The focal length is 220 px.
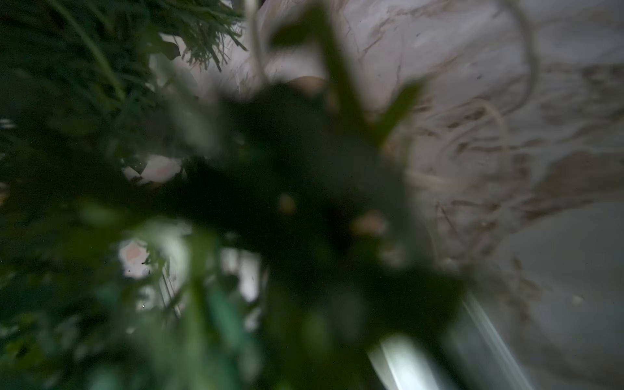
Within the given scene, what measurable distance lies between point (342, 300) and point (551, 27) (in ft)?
0.459

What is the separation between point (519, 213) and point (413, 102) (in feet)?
0.250

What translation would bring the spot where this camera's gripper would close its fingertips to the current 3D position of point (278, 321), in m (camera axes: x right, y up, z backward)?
(-0.010, 0.014, 0.028)

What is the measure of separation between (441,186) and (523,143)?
3.6 centimetres

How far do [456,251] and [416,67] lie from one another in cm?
10.3

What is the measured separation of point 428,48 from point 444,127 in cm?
4.9

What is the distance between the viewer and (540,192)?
9.1 centimetres

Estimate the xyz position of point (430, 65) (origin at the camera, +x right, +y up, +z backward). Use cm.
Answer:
(7.3, 7.1, -12.9)

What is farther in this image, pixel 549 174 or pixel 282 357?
pixel 549 174

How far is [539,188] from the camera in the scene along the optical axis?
92 millimetres

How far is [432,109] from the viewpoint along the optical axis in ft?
0.410

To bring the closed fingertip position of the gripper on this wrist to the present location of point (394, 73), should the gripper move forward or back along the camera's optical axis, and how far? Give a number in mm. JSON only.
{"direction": "forward", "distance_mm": 49}

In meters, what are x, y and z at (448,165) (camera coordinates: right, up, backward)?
(0.075, 0.014, -0.116)

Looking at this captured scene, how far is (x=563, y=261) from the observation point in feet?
0.277

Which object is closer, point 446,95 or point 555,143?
point 555,143

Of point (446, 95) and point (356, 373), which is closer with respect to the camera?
point (356, 373)

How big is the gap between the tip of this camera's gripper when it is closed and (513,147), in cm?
11.6

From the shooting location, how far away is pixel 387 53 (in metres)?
0.150

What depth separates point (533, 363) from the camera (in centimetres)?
8.6

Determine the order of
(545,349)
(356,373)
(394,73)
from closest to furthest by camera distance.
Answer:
1. (356,373)
2. (545,349)
3. (394,73)

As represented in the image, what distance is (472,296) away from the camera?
0.102 meters

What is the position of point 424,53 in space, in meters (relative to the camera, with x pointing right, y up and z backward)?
(0.071, 0.079, -0.132)

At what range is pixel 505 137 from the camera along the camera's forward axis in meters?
0.101

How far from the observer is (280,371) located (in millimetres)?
61

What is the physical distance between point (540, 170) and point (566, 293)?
0.045 m

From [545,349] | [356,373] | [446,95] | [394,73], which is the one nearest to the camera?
[356,373]
